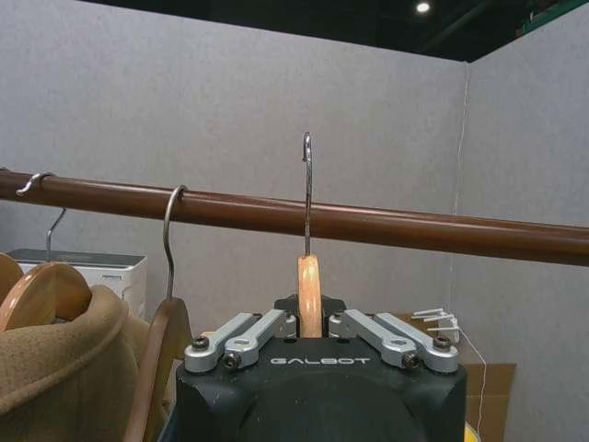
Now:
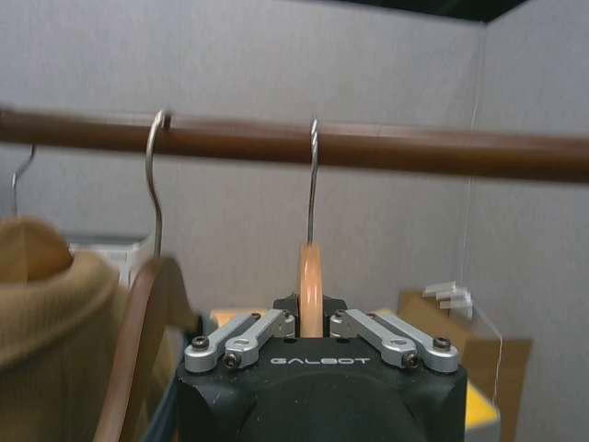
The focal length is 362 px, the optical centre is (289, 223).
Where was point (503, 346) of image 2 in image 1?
[487, 372]
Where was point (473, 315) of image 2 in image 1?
[460, 339]
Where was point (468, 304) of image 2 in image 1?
[455, 329]
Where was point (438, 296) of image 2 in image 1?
[426, 321]
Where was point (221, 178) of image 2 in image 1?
hidden
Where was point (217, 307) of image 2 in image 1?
[209, 327]
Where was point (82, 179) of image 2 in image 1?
hidden
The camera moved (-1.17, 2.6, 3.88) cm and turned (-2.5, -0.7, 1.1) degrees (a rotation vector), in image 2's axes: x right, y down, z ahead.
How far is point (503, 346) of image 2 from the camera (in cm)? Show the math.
Same point in image 1: (487, 372)
Lens distortion: small
Corrected for the turn = (487, 372) rotated by (2.5, 0.7, -1.1) degrees = (492, 351)
Disparity in x = 492 - 503 = -11 px
Pixels from centre = 492 - 289 = 203 px
Depth = (focal length * move right - pixels from centre * move ahead) / disparity = (362 * (-1.17) - 203 * 3.88) / (-11) = (-423.54 - 787.64) / (-11) = -1211.18 / (-11) = 110.1 cm
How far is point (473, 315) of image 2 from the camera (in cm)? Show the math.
Same point in image 1: (460, 339)
Lens distortion: small
Corrected for the turn = (460, 339) rotated by (2.5, 0.7, -1.1) degrees = (465, 319)
Disparity in x = 465 - 473 = -8 px, too small to triangulate
Depth: about 130.0 cm
